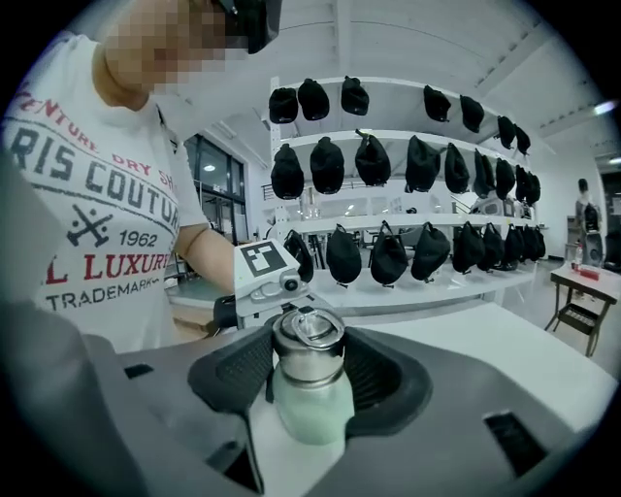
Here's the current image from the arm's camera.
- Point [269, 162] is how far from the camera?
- It's 534 centimetres away.
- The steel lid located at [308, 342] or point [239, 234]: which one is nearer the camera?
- The steel lid located at [308, 342] is nearer.
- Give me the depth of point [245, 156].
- About 470 centimetres from the camera.
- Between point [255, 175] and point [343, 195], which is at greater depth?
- Point [255, 175] sits farther back.
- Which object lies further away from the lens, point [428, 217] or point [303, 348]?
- Point [428, 217] is the farther one.
